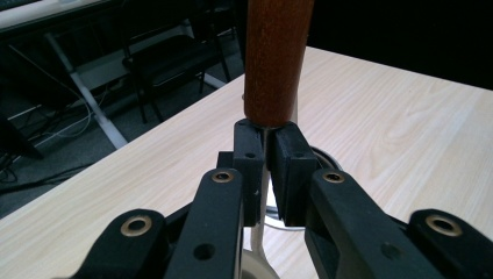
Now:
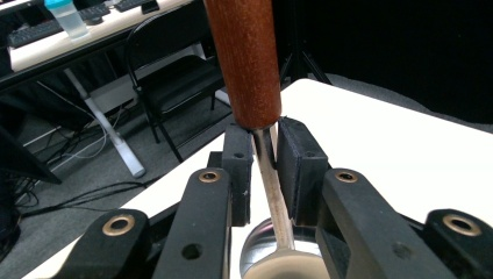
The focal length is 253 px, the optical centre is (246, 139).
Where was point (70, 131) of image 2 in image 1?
[51, 111]
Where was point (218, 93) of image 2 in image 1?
[207, 78]
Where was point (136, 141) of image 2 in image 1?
[122, 121]
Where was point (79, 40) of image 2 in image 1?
[69, 5]
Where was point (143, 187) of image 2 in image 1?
hidden
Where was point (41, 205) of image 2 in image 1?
[19, 181]
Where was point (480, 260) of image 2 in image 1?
on the gripper
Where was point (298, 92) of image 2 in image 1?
hidden
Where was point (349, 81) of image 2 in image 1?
hidden
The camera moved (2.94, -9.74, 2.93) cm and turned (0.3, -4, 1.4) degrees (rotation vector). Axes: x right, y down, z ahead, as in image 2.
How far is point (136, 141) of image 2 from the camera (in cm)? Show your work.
Match in image 1: (122, 121)
Lens distortion: small
Corrected for the turn = (122, 121) rotated by (-0.3, 4, -1.4) degrees = (143, 126)
Shift in y = 126 - 141 = -15 px
Pixels from centre = 126 - 139 = -13 px
Depth = (focal length * move down - pixels from centre * move ahead) / shift = (253 * (-9.74) - (-13) * 2.93) / (-15) = (-2464.22 - (-38.09)) / (-15) = -2426.13 / (-15) = 161.7 cm
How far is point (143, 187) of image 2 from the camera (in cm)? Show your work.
Match in image 1: hidden, so can't triangulate
Depth by eye ~ 129.5 cm
